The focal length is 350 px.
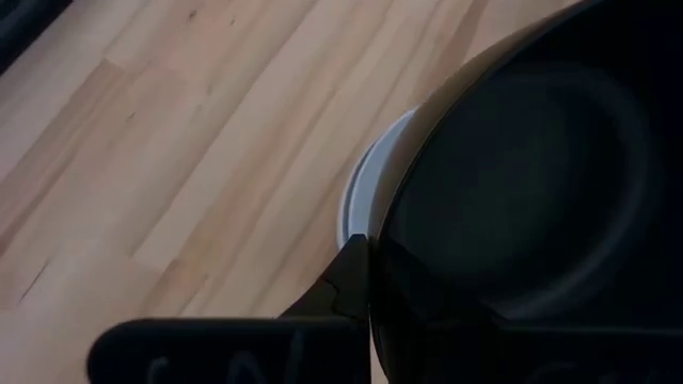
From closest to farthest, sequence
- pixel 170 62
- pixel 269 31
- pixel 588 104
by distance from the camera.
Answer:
pixel 588 104, pixel 170 62, pixel 269 31

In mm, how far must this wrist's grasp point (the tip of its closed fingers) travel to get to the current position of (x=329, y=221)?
162

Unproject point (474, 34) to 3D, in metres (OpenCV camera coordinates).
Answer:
(0.125, -0.154, 0.329)

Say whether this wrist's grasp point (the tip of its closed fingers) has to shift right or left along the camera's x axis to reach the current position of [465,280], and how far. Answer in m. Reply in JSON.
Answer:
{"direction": "right", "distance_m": 0.042}

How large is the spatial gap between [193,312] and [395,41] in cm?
27.2

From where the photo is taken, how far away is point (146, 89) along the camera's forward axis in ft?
0.81

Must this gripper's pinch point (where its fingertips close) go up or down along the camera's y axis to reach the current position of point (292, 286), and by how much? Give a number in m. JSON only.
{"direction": "down", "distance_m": 0.049}

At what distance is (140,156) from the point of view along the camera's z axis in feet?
0.79

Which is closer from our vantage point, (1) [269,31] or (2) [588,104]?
(2) [588,104]

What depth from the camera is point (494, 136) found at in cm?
13.1

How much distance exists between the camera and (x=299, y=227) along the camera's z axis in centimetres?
26.3

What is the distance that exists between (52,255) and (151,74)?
13.8 centimetres

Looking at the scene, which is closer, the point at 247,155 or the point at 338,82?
the point at 247,155

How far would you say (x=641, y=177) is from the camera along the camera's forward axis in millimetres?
149

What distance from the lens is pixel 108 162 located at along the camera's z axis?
23.4 cm

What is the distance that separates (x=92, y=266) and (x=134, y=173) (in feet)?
0.22

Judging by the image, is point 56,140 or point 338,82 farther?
point 338,82

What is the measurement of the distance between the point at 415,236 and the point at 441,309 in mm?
74

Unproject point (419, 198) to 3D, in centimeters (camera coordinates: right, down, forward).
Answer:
(2.9, 0.1, 13.1)

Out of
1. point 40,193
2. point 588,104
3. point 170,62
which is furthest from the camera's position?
point 170,62

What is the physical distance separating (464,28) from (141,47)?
0.915 ft

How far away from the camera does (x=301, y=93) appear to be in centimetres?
27.6

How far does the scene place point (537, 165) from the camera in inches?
5.53

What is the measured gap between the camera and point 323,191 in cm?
27.2

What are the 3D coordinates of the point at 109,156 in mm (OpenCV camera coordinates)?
(-161, -27, 235)

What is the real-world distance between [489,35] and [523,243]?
263 mm

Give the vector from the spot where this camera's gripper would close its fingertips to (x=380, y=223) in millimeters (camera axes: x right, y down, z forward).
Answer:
(0, -11, -16)
